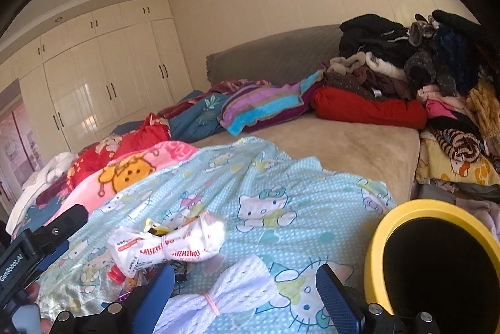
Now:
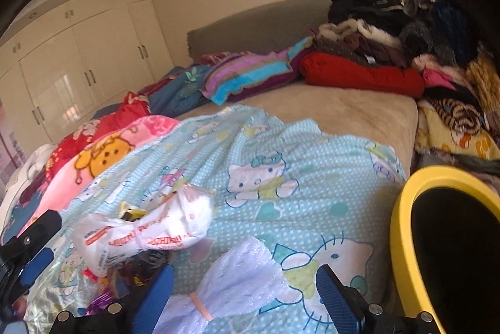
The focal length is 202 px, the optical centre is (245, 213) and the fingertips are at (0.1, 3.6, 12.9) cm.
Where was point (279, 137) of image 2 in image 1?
[285, 173]
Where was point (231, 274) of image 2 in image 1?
[236, 280]
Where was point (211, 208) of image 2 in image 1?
[224, 231]
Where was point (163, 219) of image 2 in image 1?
[186, 237]
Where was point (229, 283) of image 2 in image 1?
[234, 287]
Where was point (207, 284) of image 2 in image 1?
[217, 286]
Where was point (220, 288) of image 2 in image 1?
[227, 290]
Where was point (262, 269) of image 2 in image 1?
[260, 279]
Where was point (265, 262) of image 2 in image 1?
[262, 273]
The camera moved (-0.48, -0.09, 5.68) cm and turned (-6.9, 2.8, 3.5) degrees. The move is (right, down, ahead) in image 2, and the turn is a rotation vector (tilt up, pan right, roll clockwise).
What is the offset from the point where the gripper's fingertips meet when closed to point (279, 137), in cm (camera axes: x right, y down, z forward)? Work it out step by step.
Same point in image 1: (285, 173)
Lens distortion: small
Corrected for the turn = (285, 173) rotated by (6.9, -2.8, -3.5) degrees = (273, 145)
Parallax in y = 145 - 137 = 8 px, too small to triangulate
Depth by eye ≈ 32.4 cm
Right of the camera ≈ 5.8 cm
Down from the camera ≈ -12.9 cm
From the fingertips = (right, down, depth) - fingertips = (5.8, -12.9, 32.4) - (0.1, 3.6, 12.9) = (5.7, -16.5, 19.5) cm
If I closed now, would that point be between the fingertips? no
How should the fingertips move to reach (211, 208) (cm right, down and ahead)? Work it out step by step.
Same point in image 1: (224, 231)
Lens distortion: small
Corrected for the turn = (224, 231) rotated by (6.9, -2.8, -3.5) degrees = (214, 208)
Parallax in x = 214 - 211 = 3 px, too small to triangulate
Depth by eye ≈ 20.0 cm
Right of the camera = (x - centre x) × depth / focal length = (211 - 245) × 20.0 / 202 = -3.4 cm
Down from the camera = (y - centre y) × depth / focal length = (208 - 213) × 20.0 / 202 = -0.5 cm
From the fingertips = (right, down, depth) - fingertips = (-3.4, -0.5, 20.0) - (0.1, 3.6, 12.9) = (-3.5, -4.1, 7.1) cm
If I closed now, would that point be between the fingertips? no
